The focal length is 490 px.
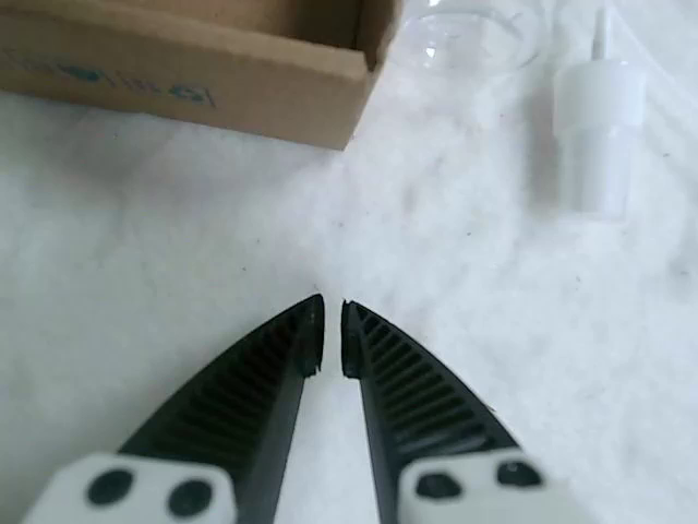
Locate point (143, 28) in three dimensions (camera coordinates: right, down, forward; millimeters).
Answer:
(-39, -42, 89)

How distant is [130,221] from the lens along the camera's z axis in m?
0.139

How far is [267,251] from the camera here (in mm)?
143

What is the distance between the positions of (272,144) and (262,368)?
0.224 feet

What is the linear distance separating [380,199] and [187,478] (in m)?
0.095

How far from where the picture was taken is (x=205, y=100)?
0.392ft

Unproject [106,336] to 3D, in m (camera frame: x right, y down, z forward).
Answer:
(-0.071, 0.021, 0.137)

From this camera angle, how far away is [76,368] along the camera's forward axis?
13.6cm

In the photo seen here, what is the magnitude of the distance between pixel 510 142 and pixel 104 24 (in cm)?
11.2

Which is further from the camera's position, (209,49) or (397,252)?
(397,252)

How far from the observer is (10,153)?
137 millimetres

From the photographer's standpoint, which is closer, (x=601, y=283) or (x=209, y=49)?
(x=209, y=49)

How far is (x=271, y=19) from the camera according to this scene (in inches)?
5.61

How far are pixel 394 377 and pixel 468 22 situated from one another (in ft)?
0.361

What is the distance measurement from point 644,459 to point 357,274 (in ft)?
0.347

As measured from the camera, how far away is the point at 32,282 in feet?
0.446

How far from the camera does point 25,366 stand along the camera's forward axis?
135 mm

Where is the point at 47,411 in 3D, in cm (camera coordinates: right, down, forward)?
(-8.6, 4.1, 13.5)

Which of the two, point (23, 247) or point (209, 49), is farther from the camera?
point (23, 247)

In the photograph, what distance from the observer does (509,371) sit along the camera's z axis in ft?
0.490

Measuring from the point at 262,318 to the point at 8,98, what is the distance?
0.094 m
